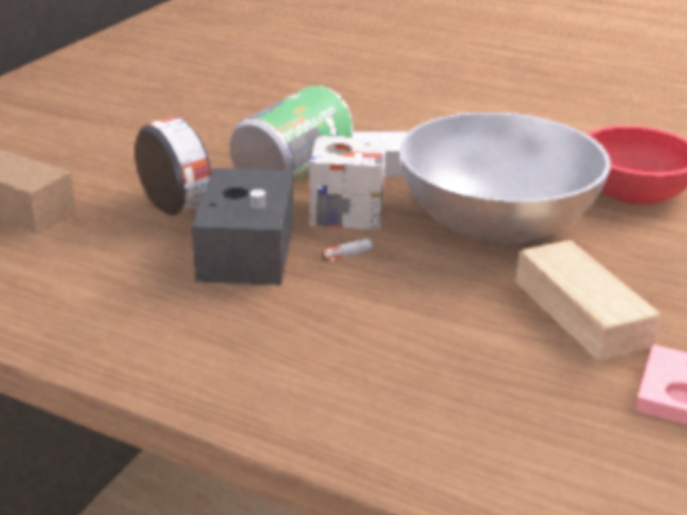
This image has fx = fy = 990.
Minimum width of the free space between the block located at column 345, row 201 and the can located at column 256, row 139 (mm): 14
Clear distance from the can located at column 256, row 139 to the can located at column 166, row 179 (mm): 51
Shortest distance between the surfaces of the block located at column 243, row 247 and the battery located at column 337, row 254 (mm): 29
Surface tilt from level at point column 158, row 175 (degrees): 90
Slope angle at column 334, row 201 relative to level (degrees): 90
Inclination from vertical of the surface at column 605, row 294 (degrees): 90
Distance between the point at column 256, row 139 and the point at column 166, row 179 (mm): 96
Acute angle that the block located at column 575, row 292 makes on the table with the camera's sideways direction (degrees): 67
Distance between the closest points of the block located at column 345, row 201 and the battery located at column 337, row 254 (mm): 32
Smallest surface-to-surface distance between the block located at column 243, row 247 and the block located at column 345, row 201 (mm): 15
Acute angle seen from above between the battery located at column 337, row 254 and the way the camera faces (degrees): 61
